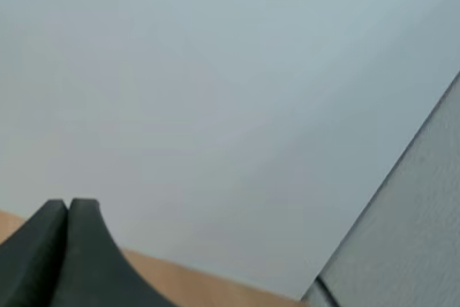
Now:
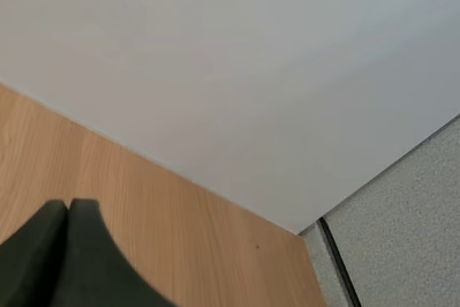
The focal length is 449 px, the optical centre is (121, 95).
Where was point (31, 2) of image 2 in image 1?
[9, 130]
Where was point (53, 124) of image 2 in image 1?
hidden
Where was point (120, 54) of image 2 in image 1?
[94, 161]
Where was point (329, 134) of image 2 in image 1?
[297, 195]
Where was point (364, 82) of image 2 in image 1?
[312, 142]
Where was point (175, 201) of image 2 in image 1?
[173, 288]
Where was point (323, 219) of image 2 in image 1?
[319, 279]
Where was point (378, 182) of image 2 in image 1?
[356, 231]
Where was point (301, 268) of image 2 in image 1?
out of view
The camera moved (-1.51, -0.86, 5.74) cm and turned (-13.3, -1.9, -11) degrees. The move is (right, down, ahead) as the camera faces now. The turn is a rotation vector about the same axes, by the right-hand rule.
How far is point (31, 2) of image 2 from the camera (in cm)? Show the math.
In image 1: (9, 130)
Lens distortion: small
Without the rotation = (9, 130) rotated by (13.3, 1.9, 11) degrees = (29, 5)
Disparity in y = 5 − 2 = 3 px, too small to triangulate
Depth ≈ 42.0 cm
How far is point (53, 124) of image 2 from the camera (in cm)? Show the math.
In image 1: hidden, so can't triangulate
Depth ≈ 47.1 cm
